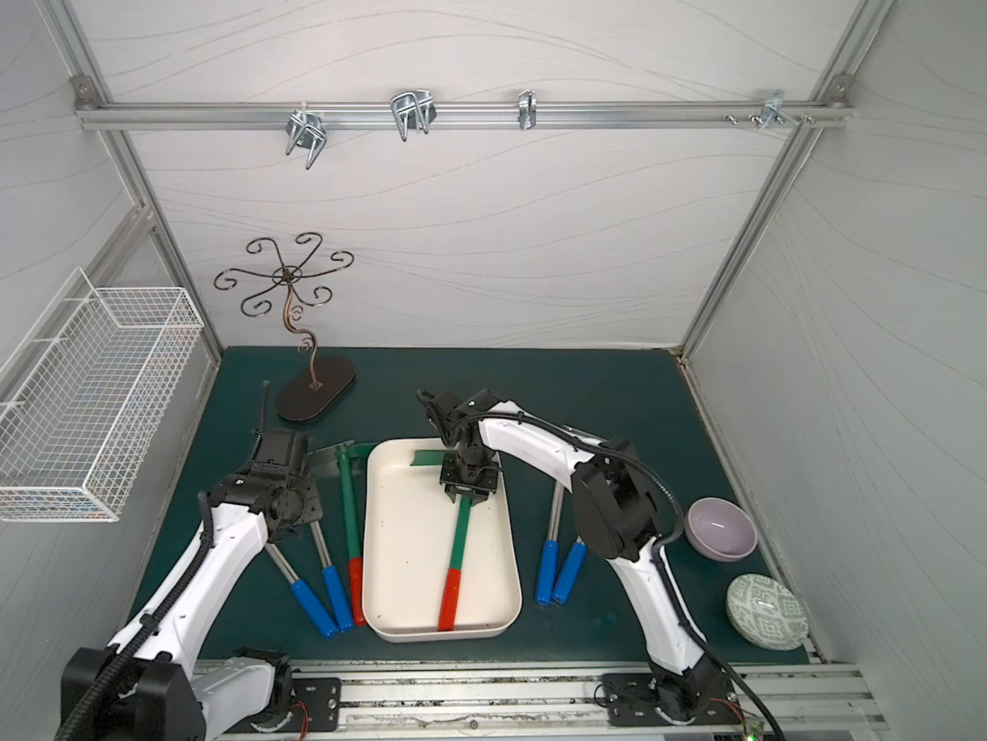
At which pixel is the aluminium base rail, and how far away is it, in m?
(387, 699), 0.764 m
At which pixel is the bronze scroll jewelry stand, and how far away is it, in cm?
(310, 390), 114.1 cm
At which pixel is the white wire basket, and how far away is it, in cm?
(65, 428), 69.9 cm
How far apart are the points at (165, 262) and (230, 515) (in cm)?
71.7
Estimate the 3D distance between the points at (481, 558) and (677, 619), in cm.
34.7
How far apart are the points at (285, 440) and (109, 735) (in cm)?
34.1
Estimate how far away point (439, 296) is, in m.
1.162
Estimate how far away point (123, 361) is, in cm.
78.2
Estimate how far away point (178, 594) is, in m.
0.453
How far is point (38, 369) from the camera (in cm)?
66.6
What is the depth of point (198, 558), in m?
0.486
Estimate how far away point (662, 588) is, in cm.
62.3
